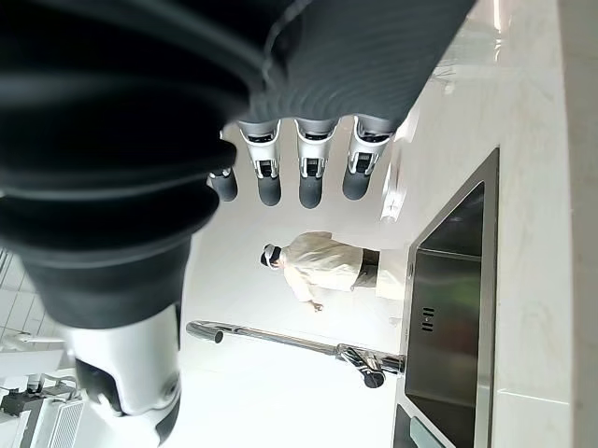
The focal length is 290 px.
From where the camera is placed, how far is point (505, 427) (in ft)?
0.619

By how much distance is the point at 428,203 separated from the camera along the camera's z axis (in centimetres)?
52.4

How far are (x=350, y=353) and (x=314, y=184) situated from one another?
50.0 centimetres

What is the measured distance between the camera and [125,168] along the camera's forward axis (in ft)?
0.163

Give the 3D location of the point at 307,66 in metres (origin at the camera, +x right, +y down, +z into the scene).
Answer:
(0.005, -0.041, 0.069)

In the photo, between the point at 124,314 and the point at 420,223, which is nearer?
the point at 124,314

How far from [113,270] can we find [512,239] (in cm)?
25.6

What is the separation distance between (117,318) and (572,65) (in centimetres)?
34.8

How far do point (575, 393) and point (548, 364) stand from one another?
0.020m

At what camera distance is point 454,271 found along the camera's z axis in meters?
0.562

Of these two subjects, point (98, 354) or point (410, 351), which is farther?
point (410, 351)

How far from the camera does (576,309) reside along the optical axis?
19.2cm

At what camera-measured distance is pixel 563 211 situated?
8.23 inches

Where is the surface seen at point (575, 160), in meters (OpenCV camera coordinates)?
(0.209, -0.059, 0.213)

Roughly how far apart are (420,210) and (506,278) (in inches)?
15.71

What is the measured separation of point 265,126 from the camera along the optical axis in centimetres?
12.6

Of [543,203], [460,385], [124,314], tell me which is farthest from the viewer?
[460,385]

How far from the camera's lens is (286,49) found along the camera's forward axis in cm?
6.3

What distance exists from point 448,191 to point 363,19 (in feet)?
1.319

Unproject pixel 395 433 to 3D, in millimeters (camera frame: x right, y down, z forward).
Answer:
(205, 367, 563)

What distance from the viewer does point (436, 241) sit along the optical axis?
49.7cm

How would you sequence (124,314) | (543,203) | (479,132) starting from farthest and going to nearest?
(479,132), (543,203), (124,314)

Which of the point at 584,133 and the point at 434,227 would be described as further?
the point at 434,227
